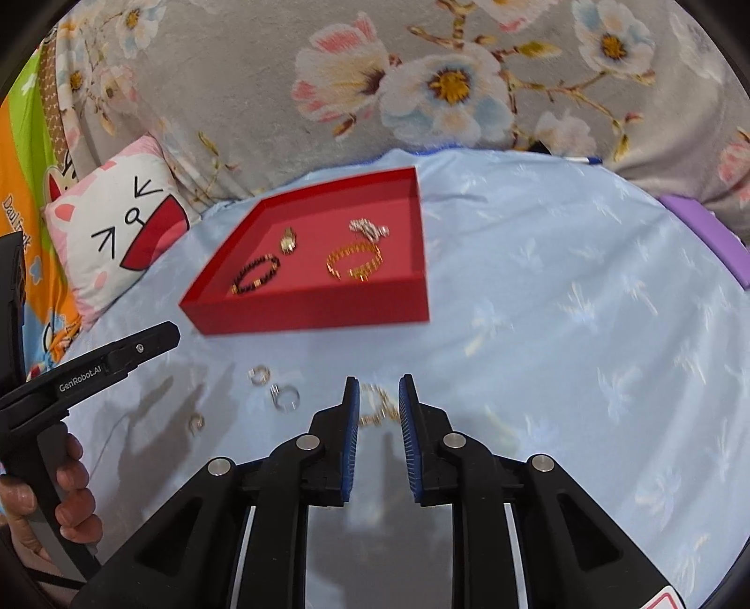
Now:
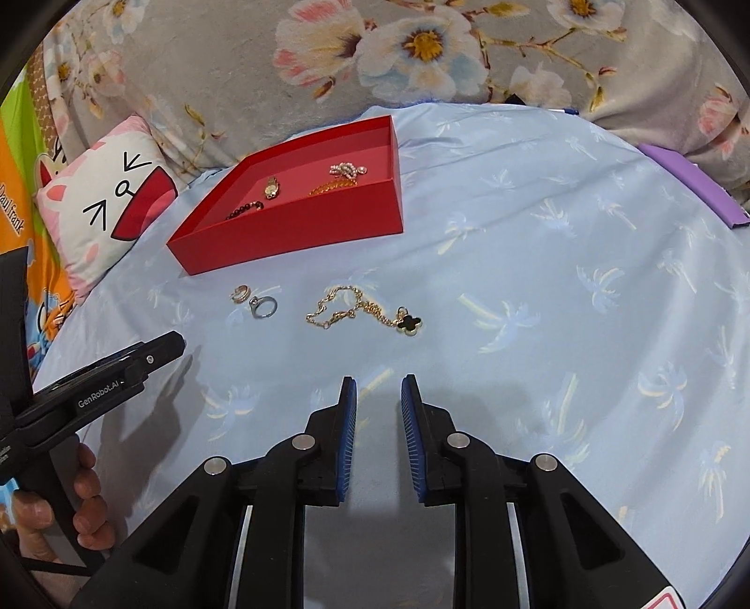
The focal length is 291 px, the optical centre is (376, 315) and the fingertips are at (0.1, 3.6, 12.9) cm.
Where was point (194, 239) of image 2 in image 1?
[208, 306]
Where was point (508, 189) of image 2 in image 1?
[536, 269]
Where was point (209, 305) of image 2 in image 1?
[225, 375]
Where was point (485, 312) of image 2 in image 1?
[507, 428]
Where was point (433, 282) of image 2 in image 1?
[460, 389]
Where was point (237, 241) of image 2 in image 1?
[255, 314]
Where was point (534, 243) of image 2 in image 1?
[559, 340]
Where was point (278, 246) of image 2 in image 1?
[297, 323]
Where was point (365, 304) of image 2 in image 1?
[391, 411]
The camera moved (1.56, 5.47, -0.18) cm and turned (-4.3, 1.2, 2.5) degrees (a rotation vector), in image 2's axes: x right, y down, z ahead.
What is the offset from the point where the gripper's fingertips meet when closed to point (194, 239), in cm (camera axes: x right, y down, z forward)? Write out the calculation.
Match in image 1: (208, 306)
Lens distortion: too large to triangulate
Depth by eye ≈ 23.6 cm
Right of the camera ≈ -17.8 cm
Down from the camera ≈ -7.4 cm
From the fingertips = (right, down, depth) - fingertips = (-17.8, -7.4, 23.6) - (0.1, 3.6, 12.9) = (-17.9, -11.0, 10.7) cm
Between the fingers? no
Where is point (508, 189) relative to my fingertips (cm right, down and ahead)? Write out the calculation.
Match in image 1: (536, 269)
Lens distortion: too large to triangulate
Depth by eye ≈ 25.1 cm
Right of the camera ≈ 13.2 cm
Down from the camera ≈ -12.6 cm
From the fingertips = (right, down, depth) - fingertips = (13.2, -12.6, 25.1) - (0.1, 3.6, 12.9) = (13.1, -16.2, 12.2) cm
Between the fingers? no
